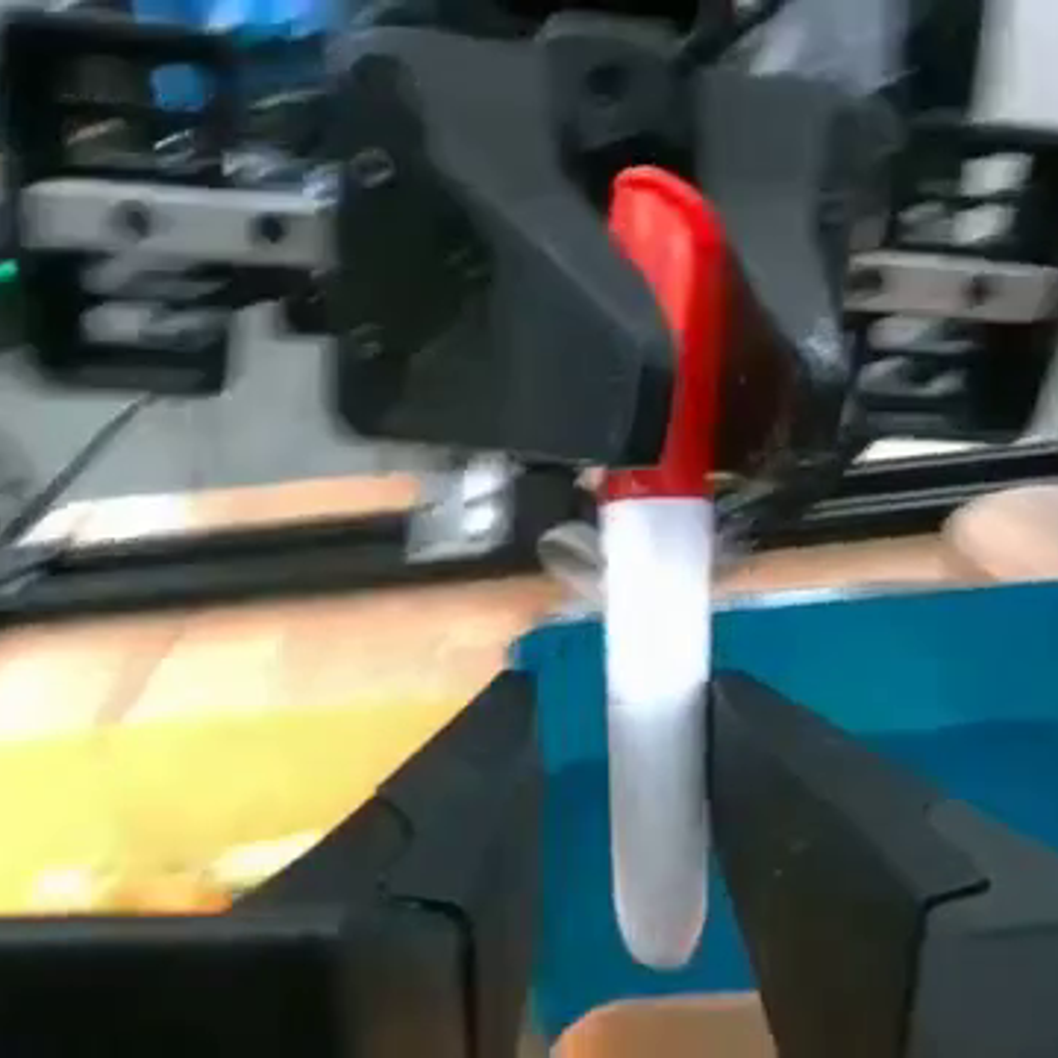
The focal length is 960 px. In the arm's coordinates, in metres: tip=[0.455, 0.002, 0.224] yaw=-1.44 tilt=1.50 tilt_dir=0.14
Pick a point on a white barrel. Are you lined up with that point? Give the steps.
White barrel: at (659, 706)
Where the gripper would land if lowered straight down: (610, 704)
Error right in the image ~ 0.005 m
Error up in the image ~ -0.007 m
Image right, in the arm's axes = (cos(yaw), sin(yaw)) = (cos(-1.44), sin(-1.44)) = (0.130, -0.991)
Image up, in the arm's axes = (-sin(yaw), cos(yaw)) = (0.991, 0.130)
Move = error right * image right + error up * image up = 0.005 * (0.130, -0.991) + (-0.007) * (0.991, 0.130) = (-0.006, -0.006) m
New position = tip + move = (0.455, 0.002) + (-0.006, -0.006) = (0.449, -0.004) m
Length of the move = sqrt((-0.006)**2 + (-0.006)**2) = 0.008 m
Lined up (within 0.02 m)? 0.008 < 0.02, so yes
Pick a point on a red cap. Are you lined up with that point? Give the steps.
Red cap: at (668, 295)
Where the gripper would land if lowered straight down: (610, 704)
Error right in the image ~ 0.010 m
Error up in the image ~ 0.009 m
Image right, in the arm's axes = (cos(yaw), sin(yaw)) = (cos(-1.44), sin(-1.44)) = (0.130, -0.991)
Image up, in the arm's axes = (-sin(yaw), cos(yaw)) = (0.991, 0.130)
Move = error right * image right + error up * image up = 0.010 * (0.130, -0.991) + 0.009 * (0.991, 0.130) = (0.010, -0.009) m
New position = tip + move = (0.455, 0.002) + (0.010, -0.009) = (0.465, -0.007) m
Length of the move = sqrt(0.010**2 + (-0.009)**2) = 0.013 m
Lined up (within 0.02 m)? 0.013 < 0.02, so yes
